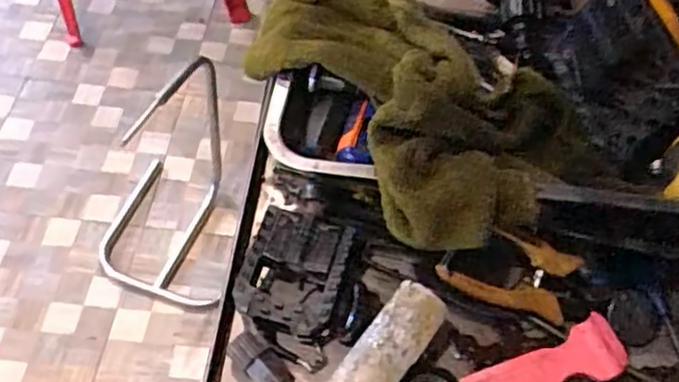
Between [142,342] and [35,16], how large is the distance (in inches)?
41.01

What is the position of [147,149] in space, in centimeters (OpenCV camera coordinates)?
(-47.3, -10.3, 177.6)

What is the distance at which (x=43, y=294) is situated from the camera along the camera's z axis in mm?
1525

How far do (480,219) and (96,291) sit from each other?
4.040ft

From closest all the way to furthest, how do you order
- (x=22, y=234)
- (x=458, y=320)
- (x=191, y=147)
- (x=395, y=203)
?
(x=395, y=203), (x=458, y=320), (x=22, y=234), (x=191, y=147)

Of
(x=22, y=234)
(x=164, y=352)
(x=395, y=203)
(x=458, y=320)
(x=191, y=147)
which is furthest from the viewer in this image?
(x=191, y=147)

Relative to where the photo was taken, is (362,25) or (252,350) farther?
(362,25)

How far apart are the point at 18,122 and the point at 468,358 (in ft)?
5.29

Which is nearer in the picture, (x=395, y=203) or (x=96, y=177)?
(x=395, y=203)

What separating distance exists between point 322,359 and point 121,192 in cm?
126.0

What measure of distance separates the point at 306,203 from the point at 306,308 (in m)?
0.09

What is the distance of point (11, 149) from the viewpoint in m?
1.78

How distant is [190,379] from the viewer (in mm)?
1428

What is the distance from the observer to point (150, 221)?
1655 mm

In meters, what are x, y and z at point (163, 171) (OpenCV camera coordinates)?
(-0.422, -0.047, 1.729)

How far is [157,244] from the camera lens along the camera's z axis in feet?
5.30

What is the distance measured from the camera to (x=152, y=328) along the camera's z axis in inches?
58.08

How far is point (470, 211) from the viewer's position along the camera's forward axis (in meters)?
0.47

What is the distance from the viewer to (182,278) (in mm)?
1556

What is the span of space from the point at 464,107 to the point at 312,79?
0.391 feet

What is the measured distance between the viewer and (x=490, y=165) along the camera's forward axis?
0.50 metres

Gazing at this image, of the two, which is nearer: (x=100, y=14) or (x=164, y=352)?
(x=164, y=352)

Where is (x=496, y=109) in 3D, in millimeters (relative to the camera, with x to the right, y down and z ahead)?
(114, -59, 515)
